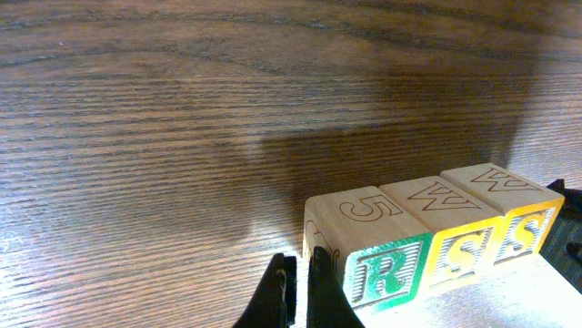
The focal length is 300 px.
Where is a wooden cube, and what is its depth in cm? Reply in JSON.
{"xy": [375, 240], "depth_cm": 8.6}
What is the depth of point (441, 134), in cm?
11.6
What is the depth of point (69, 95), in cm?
7.1
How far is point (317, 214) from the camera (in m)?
0.100
